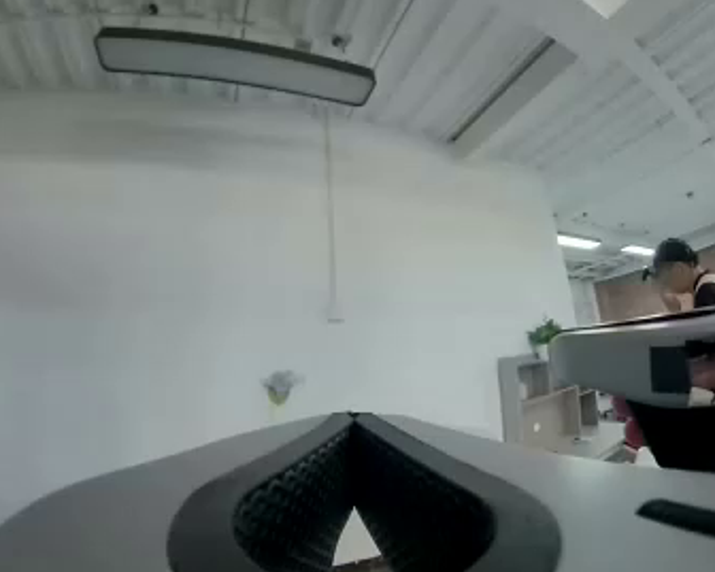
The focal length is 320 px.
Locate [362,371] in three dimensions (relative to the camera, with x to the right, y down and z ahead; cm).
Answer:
(2.7, 42.9, 159.9)

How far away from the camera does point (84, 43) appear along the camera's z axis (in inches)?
41.29

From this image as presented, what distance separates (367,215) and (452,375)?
104.2cm

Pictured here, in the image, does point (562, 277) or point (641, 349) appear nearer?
point (641, 349)

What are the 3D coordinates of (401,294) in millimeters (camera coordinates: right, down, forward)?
(243, 49, 1783)

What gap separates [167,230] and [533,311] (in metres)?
2.36

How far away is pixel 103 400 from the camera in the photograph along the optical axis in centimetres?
112.9

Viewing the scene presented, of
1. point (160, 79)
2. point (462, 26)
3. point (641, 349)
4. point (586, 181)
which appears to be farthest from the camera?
point (586, 181)

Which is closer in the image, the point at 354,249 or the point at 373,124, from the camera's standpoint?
the point at 354,249

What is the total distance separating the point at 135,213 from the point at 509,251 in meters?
2.36

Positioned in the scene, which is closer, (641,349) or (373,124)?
(641,349)

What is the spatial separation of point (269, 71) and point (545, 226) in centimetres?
242.8

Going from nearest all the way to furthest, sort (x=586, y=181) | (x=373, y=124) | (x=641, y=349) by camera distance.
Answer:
(x=641, y=349)
(x=373, y=124)
(x=586, y=181)

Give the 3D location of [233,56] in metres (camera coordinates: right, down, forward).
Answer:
(-0.495, -0.899, 1.024)

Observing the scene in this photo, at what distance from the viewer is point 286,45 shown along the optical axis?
1.34m

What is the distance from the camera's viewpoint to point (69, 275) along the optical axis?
3.826 ft

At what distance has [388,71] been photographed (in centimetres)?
155.0

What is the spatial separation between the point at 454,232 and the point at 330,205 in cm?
85.0

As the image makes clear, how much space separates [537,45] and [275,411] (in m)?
2.23

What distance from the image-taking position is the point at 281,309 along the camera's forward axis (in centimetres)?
151.8

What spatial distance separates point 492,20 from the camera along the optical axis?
1194 millimetres

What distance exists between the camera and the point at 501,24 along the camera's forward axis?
3.974 ft

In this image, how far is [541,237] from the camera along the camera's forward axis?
241.1cm
